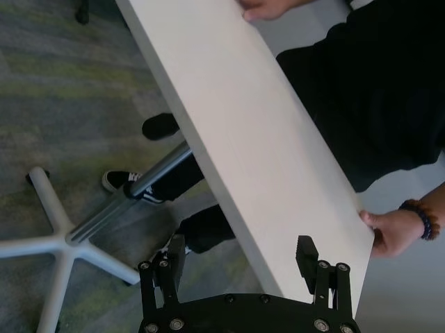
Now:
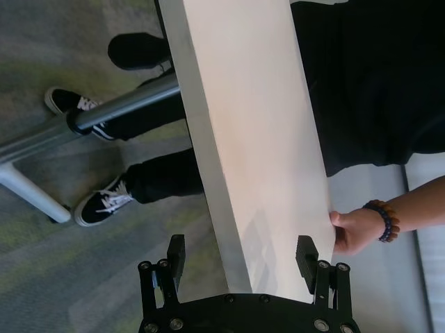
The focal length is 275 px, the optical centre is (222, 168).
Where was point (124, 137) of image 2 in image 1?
[171, 198]
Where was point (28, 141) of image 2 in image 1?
[98, 216]
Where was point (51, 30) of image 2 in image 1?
[98, 128]
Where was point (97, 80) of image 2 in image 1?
[139, 156]
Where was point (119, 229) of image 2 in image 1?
[185, 282]
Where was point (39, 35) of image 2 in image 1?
[90, 134]
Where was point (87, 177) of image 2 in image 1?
[147, 240]
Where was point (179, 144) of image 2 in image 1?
hidden
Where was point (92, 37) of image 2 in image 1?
[128, 123]
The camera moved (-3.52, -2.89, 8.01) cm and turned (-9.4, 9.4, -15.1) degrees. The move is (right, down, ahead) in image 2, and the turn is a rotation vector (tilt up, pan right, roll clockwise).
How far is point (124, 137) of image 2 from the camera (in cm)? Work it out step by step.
Same point in image 1: (171, 198)
Lens distortion: small
Corrected for the turn = (171, 198) rotated by (9.4, -9.4, 15.1) degrees = (122, 132)
Shift in y = 132 - 137 = -5 px, too small to triangulate
Estimated depth ~ 97.5 cm
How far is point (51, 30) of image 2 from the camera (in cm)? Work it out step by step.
Same point in image 1: (98, 128)
Lens distortion: small
Corrected for the turn = (98, 128) rotated by (9.4, -9.4, 15.1) degrees = (55, 32)
Shift in x = 55 - 51 = 4 px, too small to triangulate
Estimated depth ~ 93.0 cm
